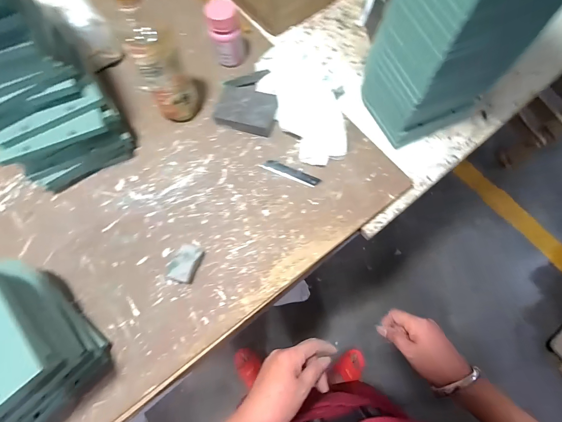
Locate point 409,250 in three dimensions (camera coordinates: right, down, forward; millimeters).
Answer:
(587, 182, 1318)

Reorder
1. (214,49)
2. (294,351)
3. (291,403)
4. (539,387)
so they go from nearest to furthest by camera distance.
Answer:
(291,403) < (294,351) < (214,49) < (539,387)

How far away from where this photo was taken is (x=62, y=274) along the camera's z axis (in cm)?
44.2

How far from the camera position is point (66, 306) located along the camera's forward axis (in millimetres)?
389

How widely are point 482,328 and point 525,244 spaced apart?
0.424 metres

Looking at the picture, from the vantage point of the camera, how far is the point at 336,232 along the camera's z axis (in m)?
0.455

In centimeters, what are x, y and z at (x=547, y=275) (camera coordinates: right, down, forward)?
(114.0, 27.5, 123.4)

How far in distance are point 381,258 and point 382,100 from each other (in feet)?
3.190

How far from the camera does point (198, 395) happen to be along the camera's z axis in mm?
1155

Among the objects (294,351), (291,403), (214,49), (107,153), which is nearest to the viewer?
(291,403)

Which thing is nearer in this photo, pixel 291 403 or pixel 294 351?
pixel 291 403

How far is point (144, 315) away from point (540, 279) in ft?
5.031

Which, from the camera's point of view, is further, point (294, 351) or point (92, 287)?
point (92, 287)

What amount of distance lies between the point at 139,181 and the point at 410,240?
46.88 inches

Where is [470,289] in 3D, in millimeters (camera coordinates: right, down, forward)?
(807, 333, 1229)

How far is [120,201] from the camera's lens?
1.569 ft

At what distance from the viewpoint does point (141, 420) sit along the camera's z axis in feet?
2.747

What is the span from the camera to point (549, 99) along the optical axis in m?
1.078

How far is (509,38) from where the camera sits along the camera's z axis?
404 mm

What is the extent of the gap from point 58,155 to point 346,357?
117.0 centimetres

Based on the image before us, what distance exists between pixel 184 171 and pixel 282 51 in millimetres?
291

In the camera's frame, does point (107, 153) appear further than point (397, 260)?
No

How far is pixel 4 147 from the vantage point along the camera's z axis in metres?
0.392
